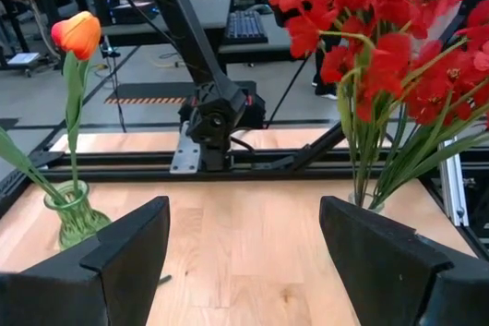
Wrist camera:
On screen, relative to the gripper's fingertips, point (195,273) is lower.
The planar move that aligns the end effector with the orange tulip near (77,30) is 0.132 m left and 0.075 m up.
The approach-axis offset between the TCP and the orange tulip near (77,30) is 0.183 m.
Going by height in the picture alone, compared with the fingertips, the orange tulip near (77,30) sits higher.
